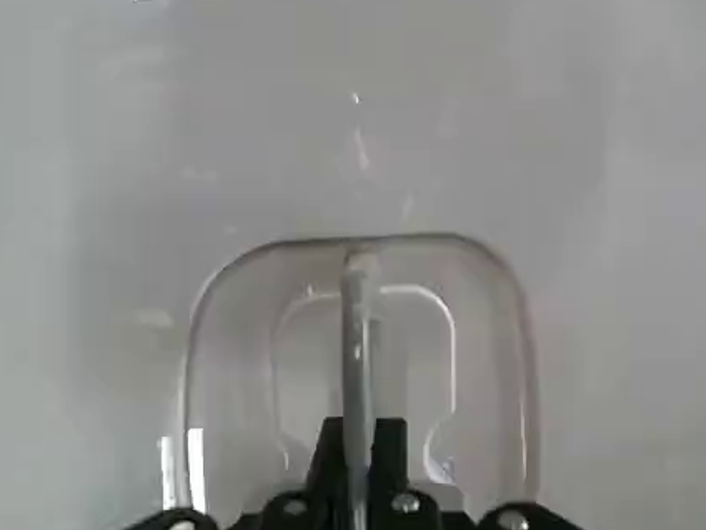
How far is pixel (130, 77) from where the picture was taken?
5.9 in
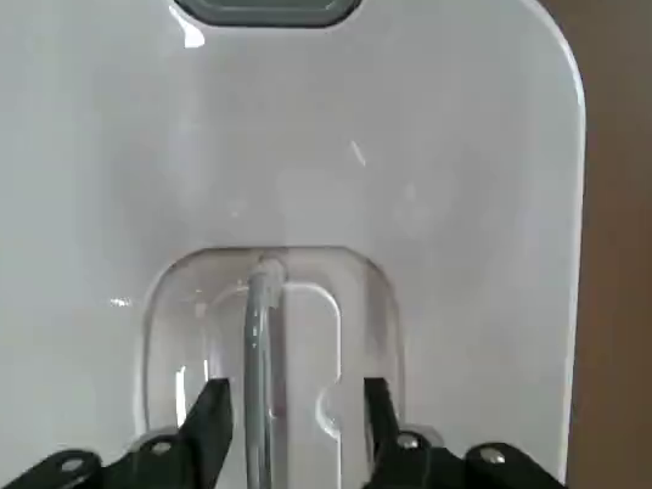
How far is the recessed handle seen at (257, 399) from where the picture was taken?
6.4 in
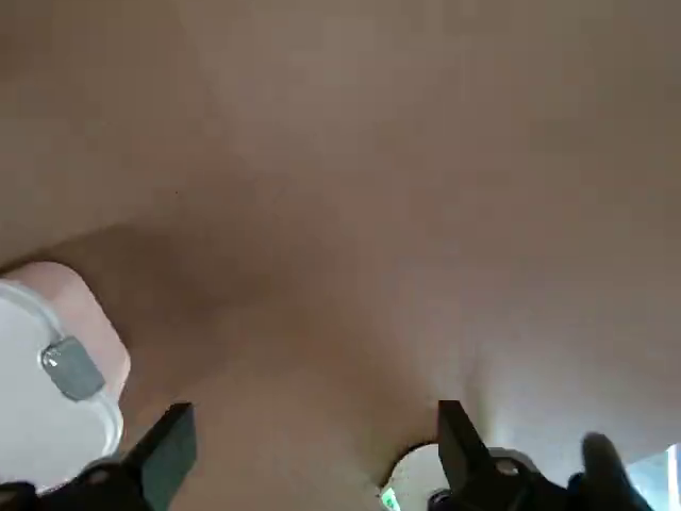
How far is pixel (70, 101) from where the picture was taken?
17.0 in
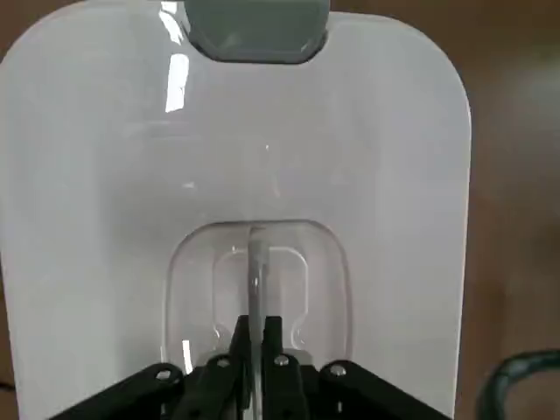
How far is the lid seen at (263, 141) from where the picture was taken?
6.2 in
